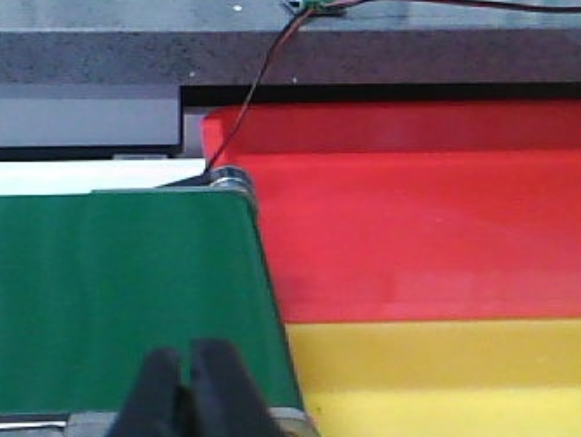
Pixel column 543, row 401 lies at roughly 39.6cm from the camera.
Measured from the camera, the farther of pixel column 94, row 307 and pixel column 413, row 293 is pixel column 413, row 293.
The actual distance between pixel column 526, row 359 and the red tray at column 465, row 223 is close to 15.3cm.
